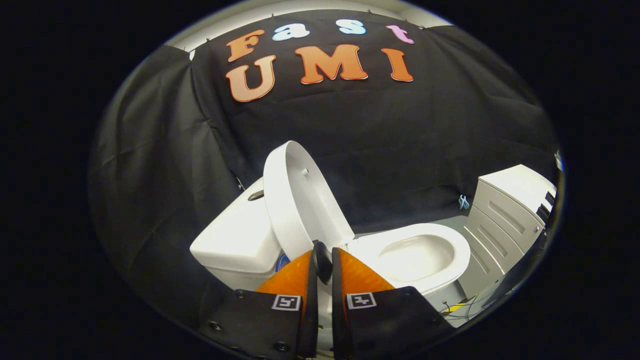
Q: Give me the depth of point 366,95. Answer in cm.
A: 75.8 centimeters
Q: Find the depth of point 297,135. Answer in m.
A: 0.881 meters
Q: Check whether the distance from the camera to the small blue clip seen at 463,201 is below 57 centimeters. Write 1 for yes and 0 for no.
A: 0
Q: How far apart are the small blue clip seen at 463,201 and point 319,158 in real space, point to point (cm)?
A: 114.4 centimeters
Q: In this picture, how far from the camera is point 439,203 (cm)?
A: 105.6 centimeters
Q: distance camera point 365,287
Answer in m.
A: 0.084 meters
